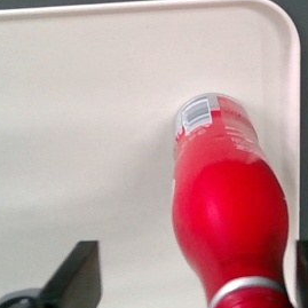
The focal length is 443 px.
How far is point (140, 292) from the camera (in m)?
0.332
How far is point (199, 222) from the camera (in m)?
0.164
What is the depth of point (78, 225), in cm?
31.0
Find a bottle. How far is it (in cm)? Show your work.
Position in the image: (228, 214)
Edges: (177, 242), (288, 232)
Size in the image = sqrt((288 - 177)**2 + (242 - 232)**2) = 111 px
True size ~ 4.3 cm
Depth = focal length * true size / size in the image = 443 * 4.3 / 111 = 17.2 cm
